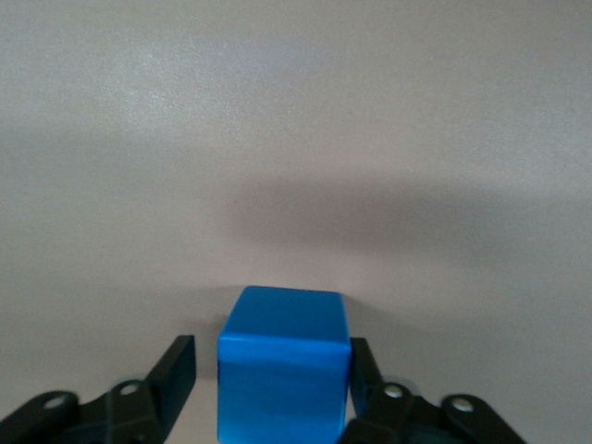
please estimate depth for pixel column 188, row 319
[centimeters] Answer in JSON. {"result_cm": 18.0}
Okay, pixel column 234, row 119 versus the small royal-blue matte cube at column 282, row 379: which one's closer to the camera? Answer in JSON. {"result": "small royal-blue matte cube at column 282, row 379"}
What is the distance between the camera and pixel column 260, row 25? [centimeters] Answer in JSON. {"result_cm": 15.1}
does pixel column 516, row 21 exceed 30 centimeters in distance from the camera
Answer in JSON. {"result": false}
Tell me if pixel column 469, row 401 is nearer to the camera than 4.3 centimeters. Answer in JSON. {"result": false}
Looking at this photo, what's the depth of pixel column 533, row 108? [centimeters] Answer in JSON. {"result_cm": 15.4}
